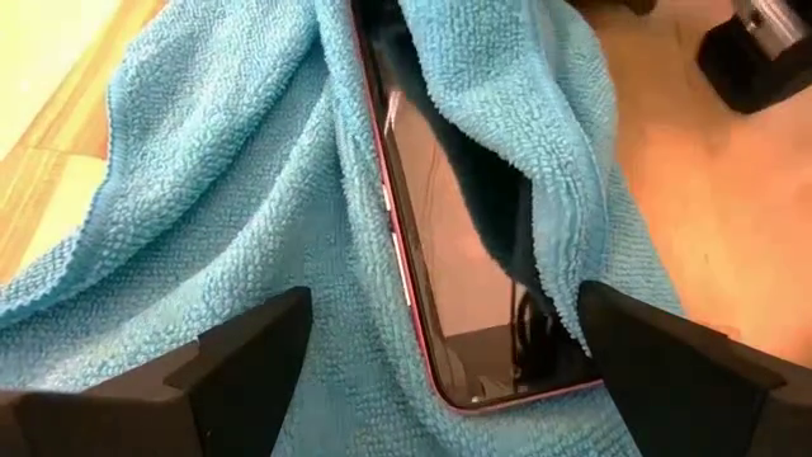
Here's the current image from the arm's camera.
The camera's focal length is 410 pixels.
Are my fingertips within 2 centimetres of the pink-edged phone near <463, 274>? Yes.
